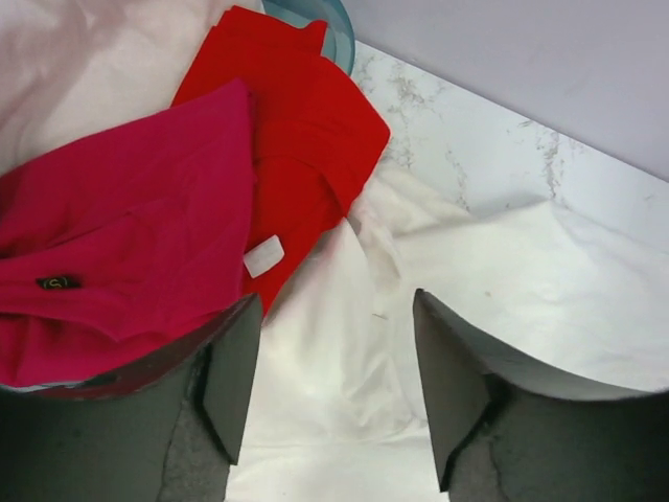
How much further away from here is pixel (319, 131) than pixel (239, 349)? Measure in inches. Just the number.
6.5
What's the distance to pixel (159, 18) from the camera position? Measure in inches. Just the number.
12.6
Of pixel (234, 167) and pixel (390, 198), is the latter farther from the camera? True or false?
true
Say the depth of pixel (434, 254). Measure in inches. Just the number.
14.6
In this picture, how far from the camera is pixel (550, 345)? Measure in inches. Just the number.
14.7
